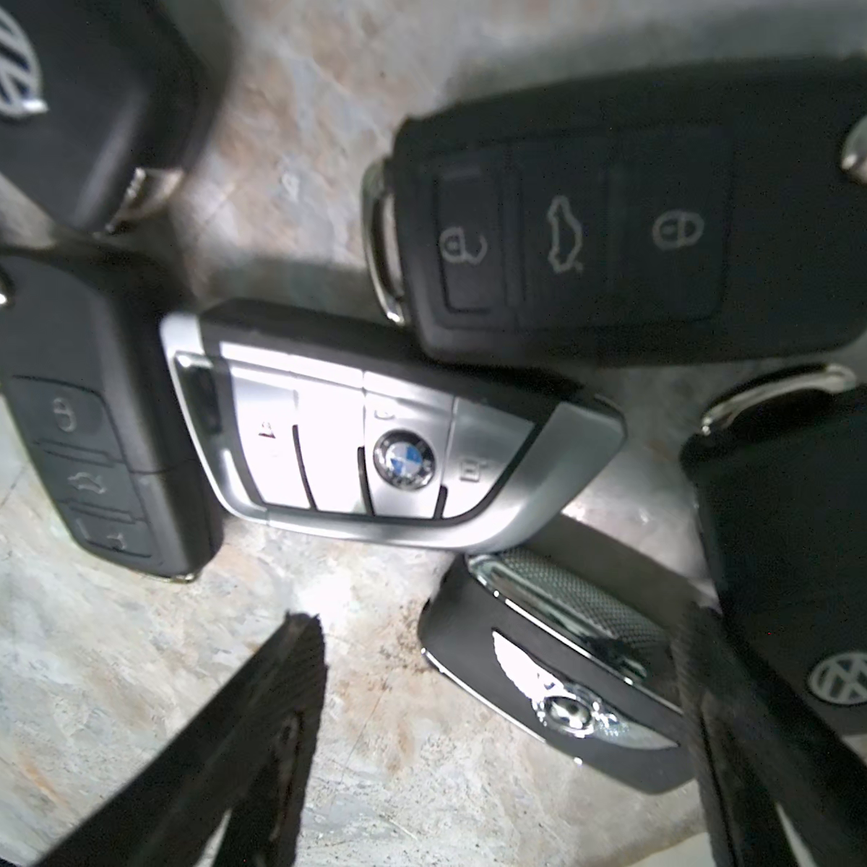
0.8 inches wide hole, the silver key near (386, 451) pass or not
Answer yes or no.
no
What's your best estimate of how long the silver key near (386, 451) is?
Maybe 2.9 inches.
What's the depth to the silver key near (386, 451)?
It's 3.3 inches away.
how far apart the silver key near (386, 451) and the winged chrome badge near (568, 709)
Just about 2.4 inches.
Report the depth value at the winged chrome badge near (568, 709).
Somewhere near 3.9 inches.
